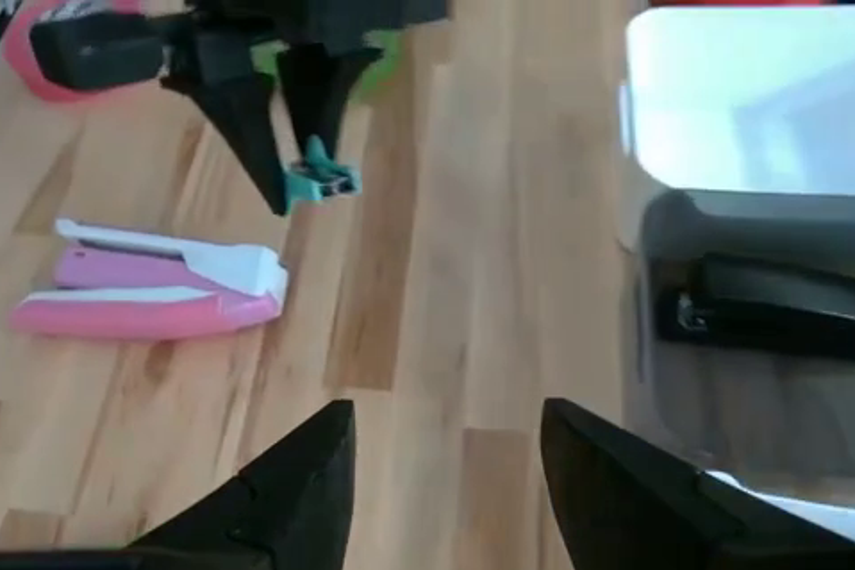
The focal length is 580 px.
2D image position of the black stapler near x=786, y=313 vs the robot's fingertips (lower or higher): Higher.
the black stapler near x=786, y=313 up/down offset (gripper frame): Down: 1.8 inches.
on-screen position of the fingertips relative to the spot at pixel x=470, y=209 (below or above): Below.
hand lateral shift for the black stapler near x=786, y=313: Right: 7.6 inches.
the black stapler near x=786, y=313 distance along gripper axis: 7.6 inches.
